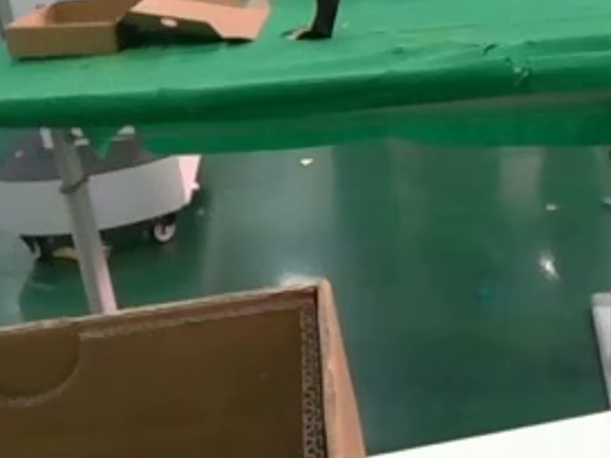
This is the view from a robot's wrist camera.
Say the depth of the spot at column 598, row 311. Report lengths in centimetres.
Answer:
178.4 centimetres
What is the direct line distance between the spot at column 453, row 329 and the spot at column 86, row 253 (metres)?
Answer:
0.767 metres
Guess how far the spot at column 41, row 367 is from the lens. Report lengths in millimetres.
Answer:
350 millimetres
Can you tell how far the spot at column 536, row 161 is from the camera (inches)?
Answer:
101.7 inches
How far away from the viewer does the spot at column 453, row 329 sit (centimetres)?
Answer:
189.6 centimetres
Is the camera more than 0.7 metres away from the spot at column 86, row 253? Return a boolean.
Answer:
True
